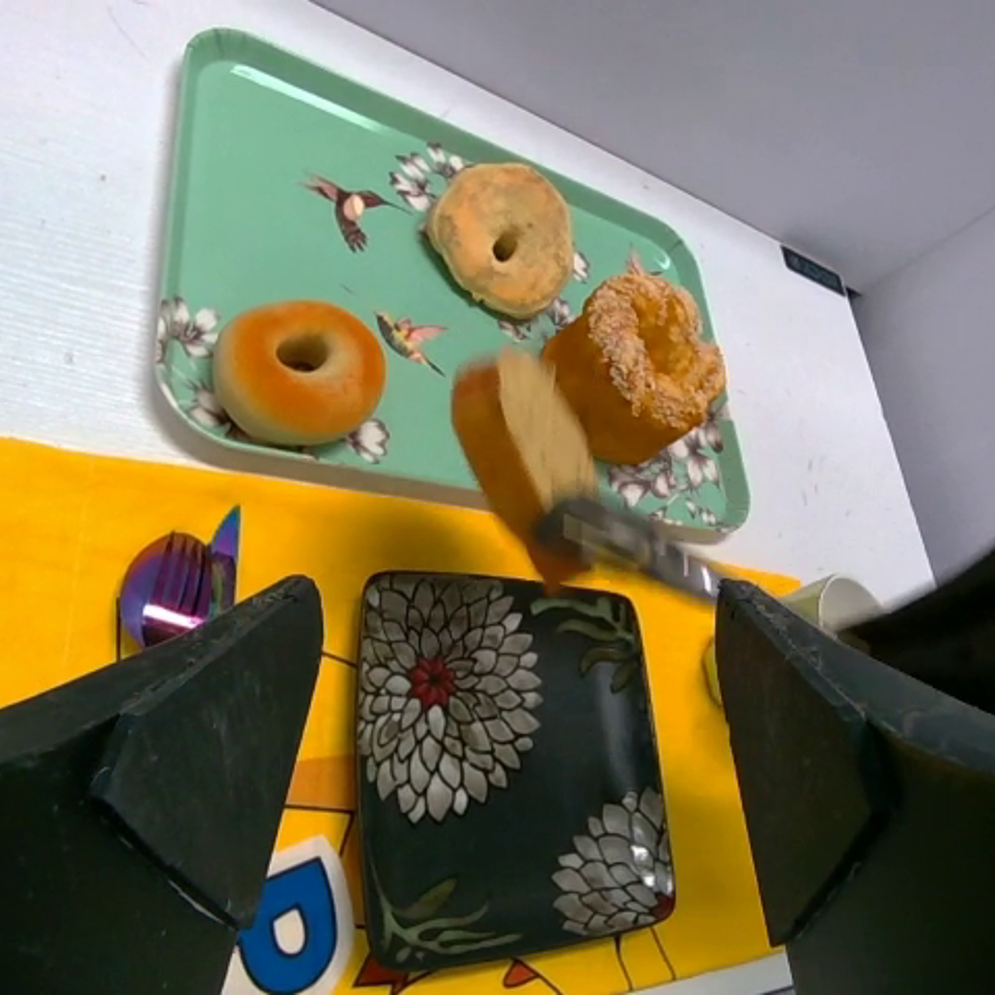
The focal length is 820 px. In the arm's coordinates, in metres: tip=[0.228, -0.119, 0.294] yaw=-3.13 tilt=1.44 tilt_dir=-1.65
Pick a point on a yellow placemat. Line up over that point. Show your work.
Yellow placemat: at (65, 519)
Where the gripper would land: (147, 804)
Error right in the image ≈ -0.064 m
Error up in the image ≈ 0.118 m
Image right, in the arm's axes = (cos(yaw), sin(yaw)) = (cos(-3.13), sin(-3.13)) = (-1.000, -0.012)
Image up, in the arm's axes = (-sin(yaw), cos(yaw)) = (0.012, -1.000)
Move = error right · image right + error up · image up = -0.064 · (-1.000, -0.012) + 0.118 · (0.012, -1.000) = (0.065, -0.117) m
Goal = tip + move = (0.228, -0.119) + (0.065, -0.117) = (0.293, -0.236) m
Length of the move = √(0.065² + (-0.117)²) = 0.134 m
Lined up before moving (within 0.02 m)? 0.134 ≥ 0.02, so no
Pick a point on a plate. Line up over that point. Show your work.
Plate: at (510, 809)
Where the gripper would land: (147, 804)
Error right in the image ≈ 0.181 m
Error up in the image ≈ 0.018 m
Image right, in the arm's axes = (cos(yaw), sin(yaw)) = (cos(-3.13), sin(-3.13)) = (-1.000, -0.012)
Image up, in the arm's axes = (-sin(yaw), cos(yaw)) = (0.012, -1.000)
Move = error right · image right + error up · image up = 0.181 · (-1.000, -0.012) + 0.018 · (0.012, -1.000) = (-0.181, -0.020) m
Goal = tip + move = (0.228, -0.119) + (-0.181, -0.020) = (0.047, -0.139) m
Length of the move = √((-0.181)² + (-0.020)²) = 0.182 m
Lined up before moving (within 0.02 m)? 0.182 ≥ 0.02, so no
